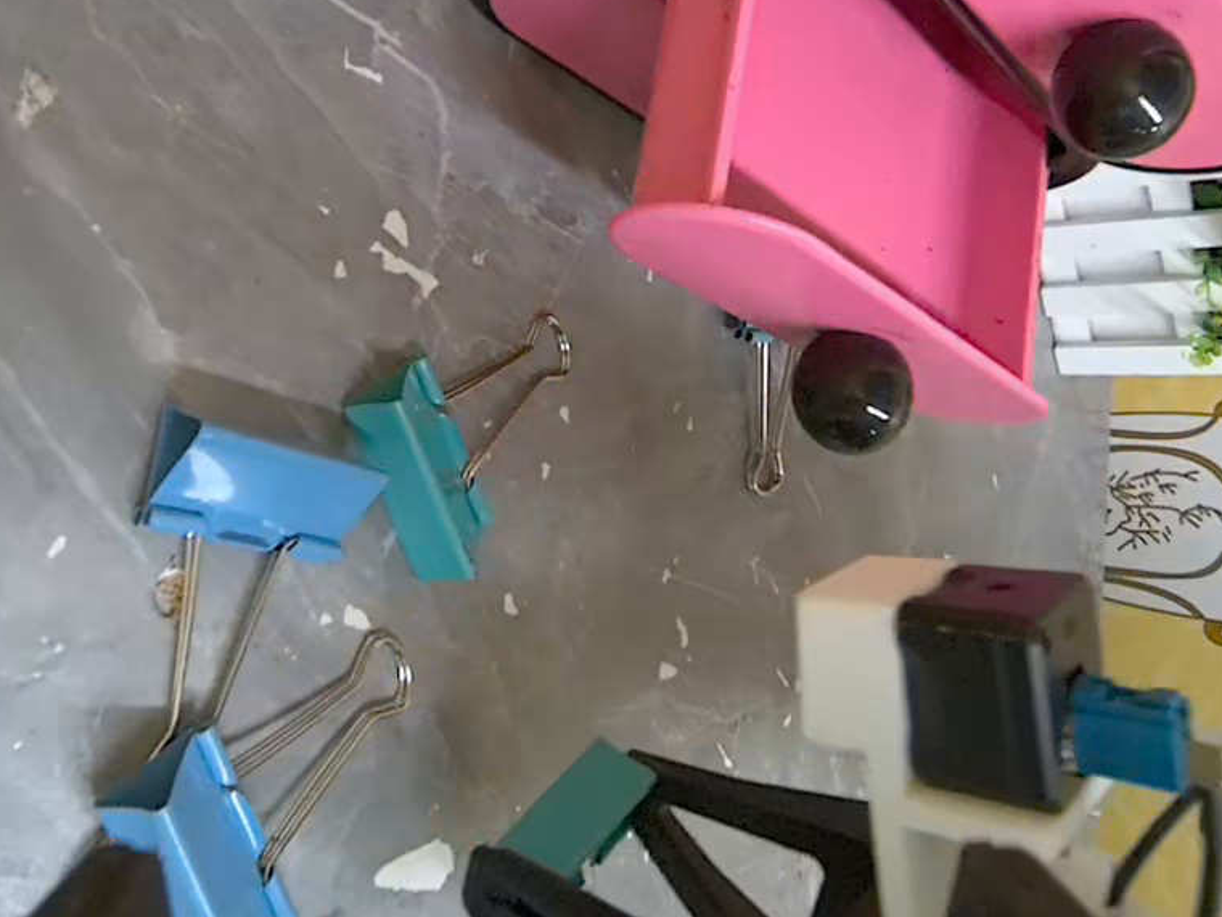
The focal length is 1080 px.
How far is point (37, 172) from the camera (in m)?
0.222
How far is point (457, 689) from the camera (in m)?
0.298
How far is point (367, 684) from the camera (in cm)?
27.7
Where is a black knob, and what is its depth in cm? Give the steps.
Position in the image: (849, 377)
Edge pixels: (791, 391), (914, 391)
Size in pixels = 914 - 791 = 123 px
True size ≈ 3.0 cm
Depth = focal length × true size / size in pixels = 1080 × 3.0 / 123 = 26.3 cm
